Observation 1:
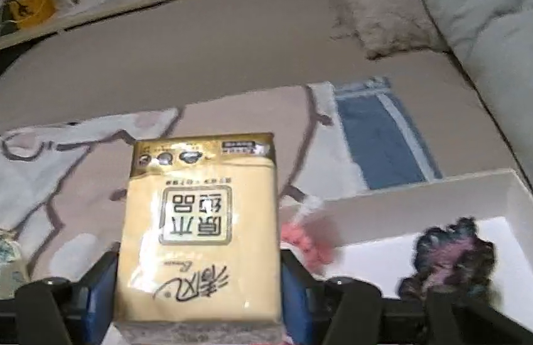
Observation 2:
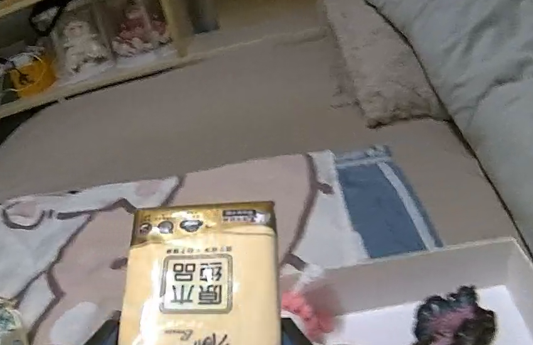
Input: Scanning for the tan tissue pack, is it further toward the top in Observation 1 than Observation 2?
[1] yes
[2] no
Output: [1]
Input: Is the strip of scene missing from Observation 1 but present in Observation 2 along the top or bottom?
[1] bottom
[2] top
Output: [2]
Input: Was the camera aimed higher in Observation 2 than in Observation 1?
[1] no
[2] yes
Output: [2]
